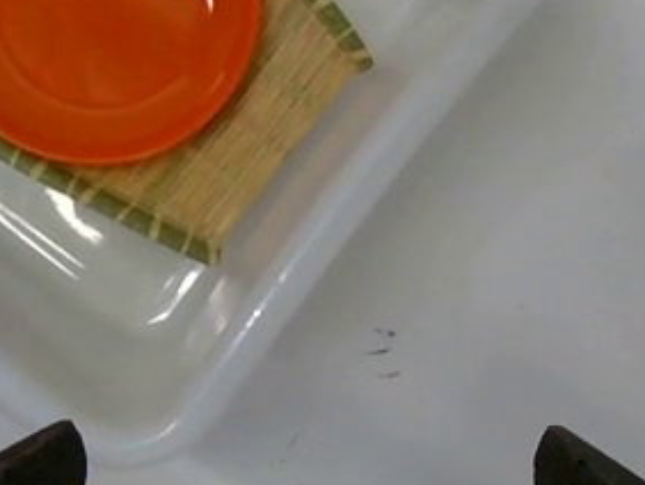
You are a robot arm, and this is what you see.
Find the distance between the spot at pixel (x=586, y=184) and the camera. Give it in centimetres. approx. 48.5 cm
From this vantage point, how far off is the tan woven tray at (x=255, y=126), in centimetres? approx. 43.3 cm
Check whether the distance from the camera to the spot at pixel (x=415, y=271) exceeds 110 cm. no
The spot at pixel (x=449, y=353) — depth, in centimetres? approx. 47.5 cm
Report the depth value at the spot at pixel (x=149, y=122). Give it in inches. approx. 16.6 in
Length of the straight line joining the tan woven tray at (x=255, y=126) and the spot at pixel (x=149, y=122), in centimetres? approx. 4.9 cm
